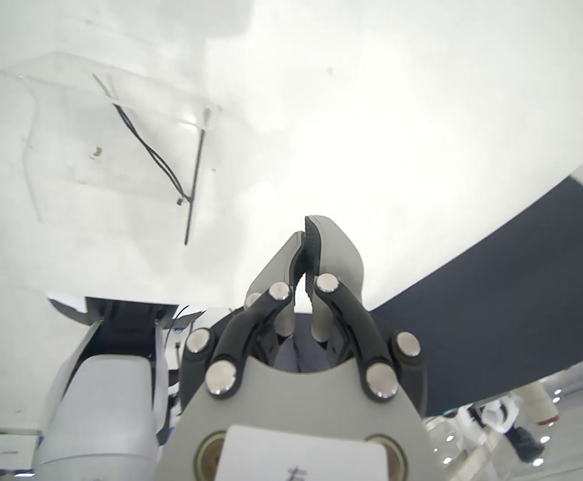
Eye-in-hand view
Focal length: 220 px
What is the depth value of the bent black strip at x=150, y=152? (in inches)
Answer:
5.5 inches
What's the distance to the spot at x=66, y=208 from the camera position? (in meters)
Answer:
0.156 meters
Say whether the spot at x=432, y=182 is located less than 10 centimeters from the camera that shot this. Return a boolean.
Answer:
False
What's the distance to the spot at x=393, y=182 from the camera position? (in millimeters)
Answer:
208 millimeters
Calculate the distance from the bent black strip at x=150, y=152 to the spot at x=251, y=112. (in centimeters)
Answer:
7.2 centimeters
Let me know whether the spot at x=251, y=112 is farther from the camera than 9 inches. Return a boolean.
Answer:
False
